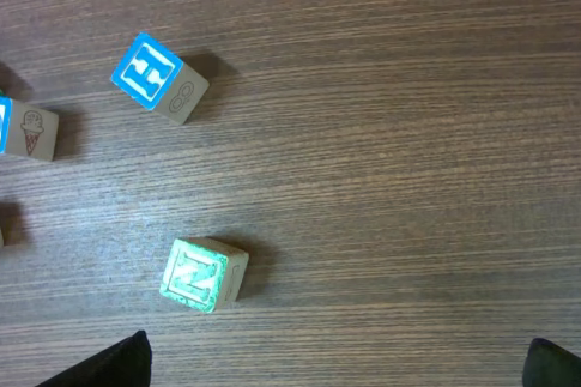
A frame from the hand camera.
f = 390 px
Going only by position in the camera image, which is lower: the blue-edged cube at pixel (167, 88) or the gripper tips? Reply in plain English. In the camera image, the gripper tips appear lower than the blue-edged cube at pixel (167, 88).
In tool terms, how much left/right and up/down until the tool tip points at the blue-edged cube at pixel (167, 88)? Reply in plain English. Depth aside, aligning with the blue-edged cube at pixel (167, 88) needs a move of 8.5 cm to the left and 4.8 cm up.
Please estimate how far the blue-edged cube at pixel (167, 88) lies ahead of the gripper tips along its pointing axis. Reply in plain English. The blue-edged cube at pixel (167, 88) lies ahead of the gripper tips, along the gripper axis, by 12.7 cm.
